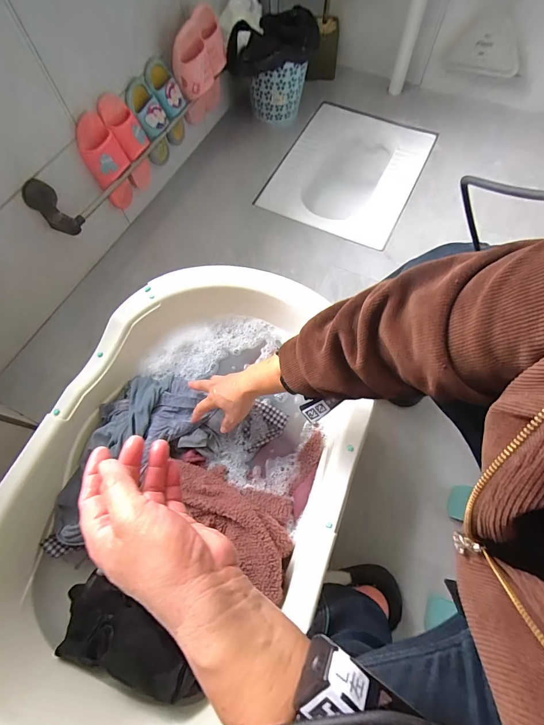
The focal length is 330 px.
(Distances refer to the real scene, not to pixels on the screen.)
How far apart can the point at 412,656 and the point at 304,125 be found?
4.974 feet

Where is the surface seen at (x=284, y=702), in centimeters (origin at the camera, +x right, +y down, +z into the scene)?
(0.7, 18.3, 17.6)

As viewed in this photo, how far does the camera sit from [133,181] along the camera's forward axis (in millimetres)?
918

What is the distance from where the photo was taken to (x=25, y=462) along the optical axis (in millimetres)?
542

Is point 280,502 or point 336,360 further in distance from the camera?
point 280,502

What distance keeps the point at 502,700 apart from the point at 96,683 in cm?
58.5

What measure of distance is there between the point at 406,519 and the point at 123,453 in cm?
60.4

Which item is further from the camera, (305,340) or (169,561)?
(305,340)

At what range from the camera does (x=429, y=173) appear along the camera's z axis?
3.640ft

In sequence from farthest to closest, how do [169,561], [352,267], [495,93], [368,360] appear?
1. [495,93]
2. [352,267]
3. [368,360]
4. [169,561]

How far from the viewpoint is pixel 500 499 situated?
0.542 feet

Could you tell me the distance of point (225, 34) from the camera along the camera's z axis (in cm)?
95.7

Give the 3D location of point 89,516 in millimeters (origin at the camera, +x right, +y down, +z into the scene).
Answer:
(-135, 114, 243)

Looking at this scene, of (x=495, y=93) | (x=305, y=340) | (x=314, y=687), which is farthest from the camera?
(x=495, y=93)

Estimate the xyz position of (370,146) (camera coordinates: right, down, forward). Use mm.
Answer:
(374, -826, 1251)

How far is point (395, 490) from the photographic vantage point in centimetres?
68.6

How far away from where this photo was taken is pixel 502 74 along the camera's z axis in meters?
1.110

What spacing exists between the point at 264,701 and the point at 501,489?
16.8cm

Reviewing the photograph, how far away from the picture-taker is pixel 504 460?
6.61 inches

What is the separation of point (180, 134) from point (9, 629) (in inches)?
47.52

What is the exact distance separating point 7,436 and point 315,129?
4.545ft

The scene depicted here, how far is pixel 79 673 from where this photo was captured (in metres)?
0.493

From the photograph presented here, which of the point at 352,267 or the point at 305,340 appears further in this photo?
the point at 352,267
